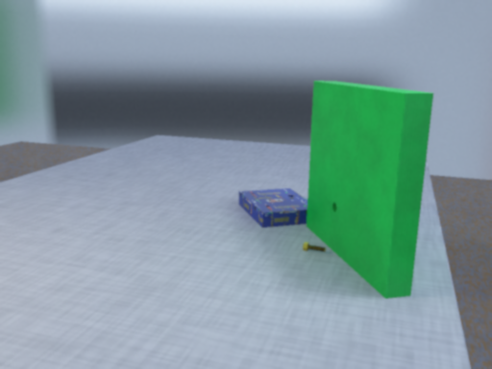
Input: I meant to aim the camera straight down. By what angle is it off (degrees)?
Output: 76
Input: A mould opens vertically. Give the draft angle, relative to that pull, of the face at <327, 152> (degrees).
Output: 0
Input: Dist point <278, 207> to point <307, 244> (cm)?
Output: 11.2
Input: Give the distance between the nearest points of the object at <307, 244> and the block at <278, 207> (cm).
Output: 8.2
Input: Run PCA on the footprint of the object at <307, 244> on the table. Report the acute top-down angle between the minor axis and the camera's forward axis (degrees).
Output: 23
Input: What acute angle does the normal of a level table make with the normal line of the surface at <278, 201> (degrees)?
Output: 0
